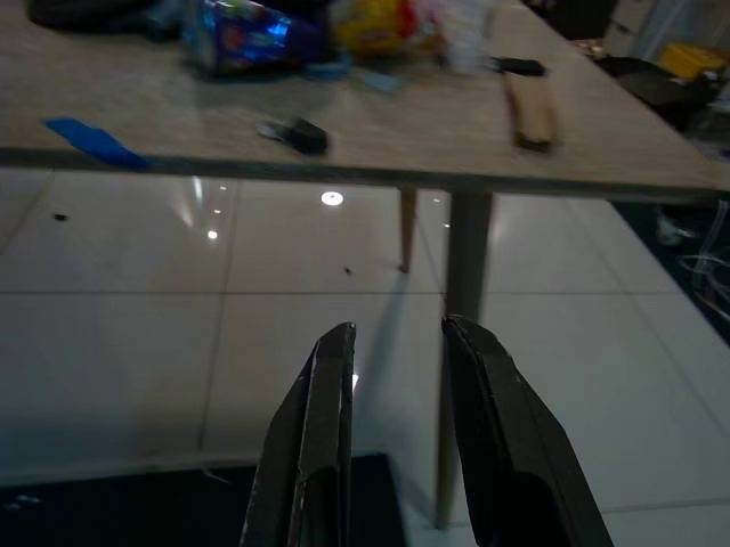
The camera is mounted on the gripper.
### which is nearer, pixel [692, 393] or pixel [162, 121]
pixel [162, 121]

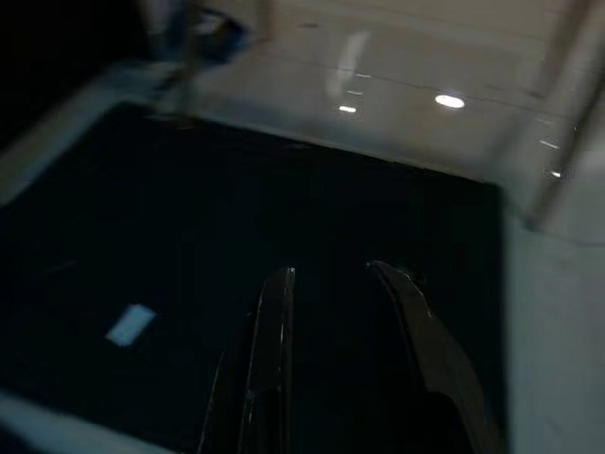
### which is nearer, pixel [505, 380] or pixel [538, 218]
pixel [505, 380]

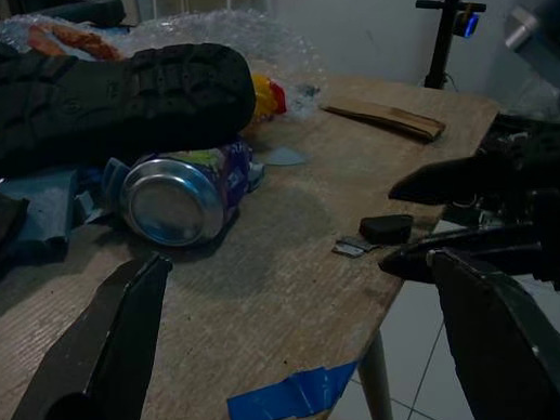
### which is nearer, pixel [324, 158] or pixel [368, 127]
pixel [324, 158]

